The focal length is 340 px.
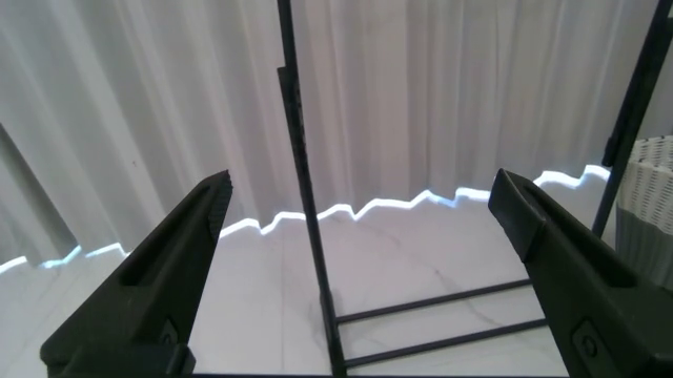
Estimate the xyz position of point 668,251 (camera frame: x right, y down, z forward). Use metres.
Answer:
(0.753, 0.131, 0.763)

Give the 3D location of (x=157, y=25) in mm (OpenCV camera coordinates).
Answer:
(-604, -574, 1148)

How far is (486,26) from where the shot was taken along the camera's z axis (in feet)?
3.99

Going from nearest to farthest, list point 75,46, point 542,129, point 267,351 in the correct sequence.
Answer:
point 267,351 → point 75,46 → point 542,129

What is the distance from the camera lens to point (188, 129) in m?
1.36

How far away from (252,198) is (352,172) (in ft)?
1.46

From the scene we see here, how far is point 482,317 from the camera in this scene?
38.82 inches

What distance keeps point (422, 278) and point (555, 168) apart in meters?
0.94

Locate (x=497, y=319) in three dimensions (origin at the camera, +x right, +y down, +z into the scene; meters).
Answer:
(0.471, 0.365, 0.974)

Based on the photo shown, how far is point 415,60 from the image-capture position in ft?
4.10

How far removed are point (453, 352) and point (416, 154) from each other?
816mm

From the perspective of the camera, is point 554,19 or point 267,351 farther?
point 554,19

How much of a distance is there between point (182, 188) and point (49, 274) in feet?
2.03

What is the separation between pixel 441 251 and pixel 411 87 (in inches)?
24.76

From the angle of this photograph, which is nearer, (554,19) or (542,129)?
(554,19)

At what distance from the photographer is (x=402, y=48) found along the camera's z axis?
1214 millimetres

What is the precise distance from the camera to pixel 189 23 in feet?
3.81

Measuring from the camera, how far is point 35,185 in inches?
52.70

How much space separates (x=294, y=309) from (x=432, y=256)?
1.717 feet

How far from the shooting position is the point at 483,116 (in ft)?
4.56

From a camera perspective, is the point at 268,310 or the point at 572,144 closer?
the point at 268,310

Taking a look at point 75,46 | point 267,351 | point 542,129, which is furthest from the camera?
point 542,129

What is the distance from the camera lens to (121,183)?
1415 mm
